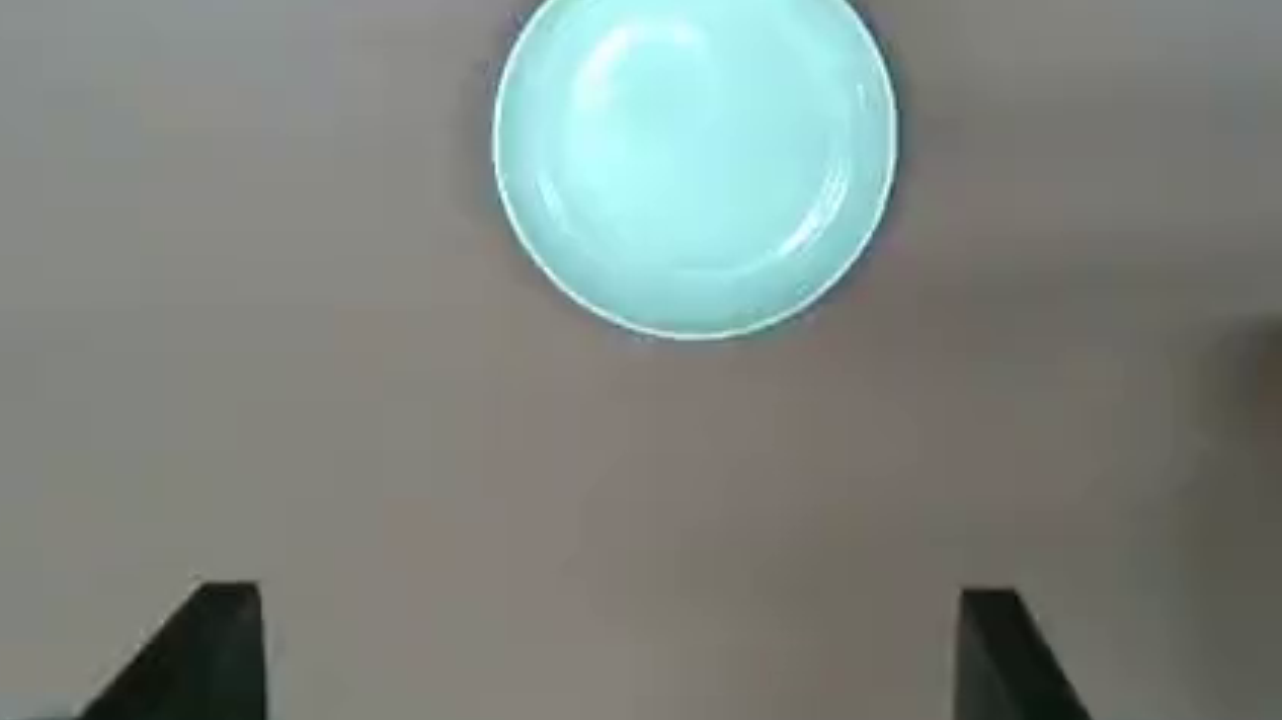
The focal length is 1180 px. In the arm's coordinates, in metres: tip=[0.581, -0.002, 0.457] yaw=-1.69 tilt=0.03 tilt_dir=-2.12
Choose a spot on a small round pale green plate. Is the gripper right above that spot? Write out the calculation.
Small round pale green plate: pixel (697, 101)
Going straight down, the gripper lands at: (656, 202)
Error right in the image ≈ 0.020 m
Error up in the image ≈ 0.051 m
Image right, in the arm's axes = (cos(yaw), sin(yaw)) = (cos(-1.69), sin(-1.69)) = (-0.119, -0.993)
Image up, in the arm's axes = (-sin(yaw), cos(yaw)) = (0.993, -0.119)
Move = error right × image right + error up × image up = 0.020 × (-0.119, -0.993) + 0.051 × (0.993, -0.119) = (0.048, -0.026) m
New position = tip + move = (0.581, -0.002) + (0.048, -0.026) = (0.629, -0.028) m
Distance to move = √(0.048² + (-0.026)²) = 0.055 m
Lined up (within 0.02 m)? 0.055 ≥ 0.02, so no
